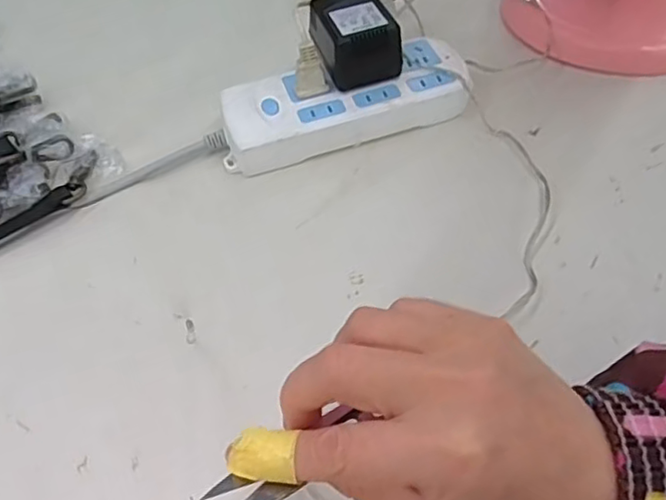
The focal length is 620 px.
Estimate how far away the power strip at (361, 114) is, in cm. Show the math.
Edges: (223, 134), (468, 70)
True size ≈ 19.0 cm
Size in the image = sqrt((468 - 223)^2 + (134 - 70)^2) = 253 px
Depth = focal length * true size / size in the image = 620 * 19.0 / 253 = 46.6 cm
